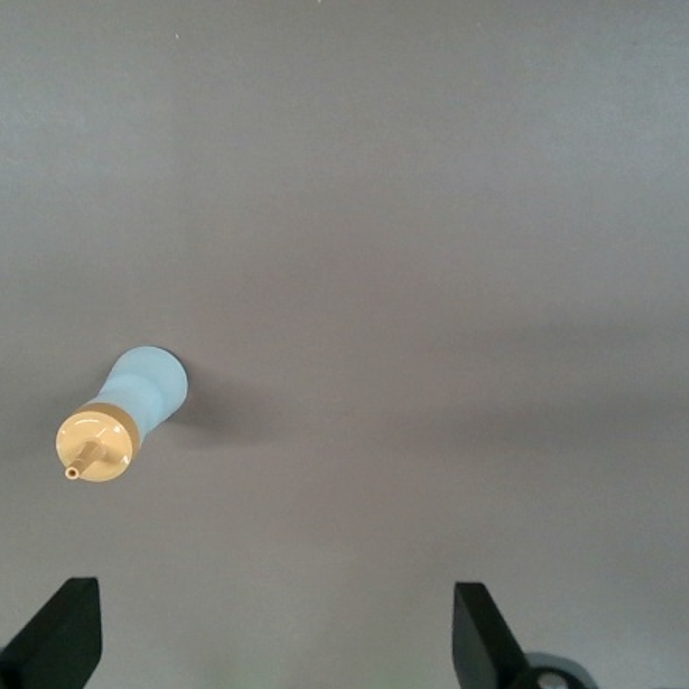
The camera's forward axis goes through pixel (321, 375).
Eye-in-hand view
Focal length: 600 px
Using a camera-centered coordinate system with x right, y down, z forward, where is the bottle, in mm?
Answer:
(-141, 10, 486)
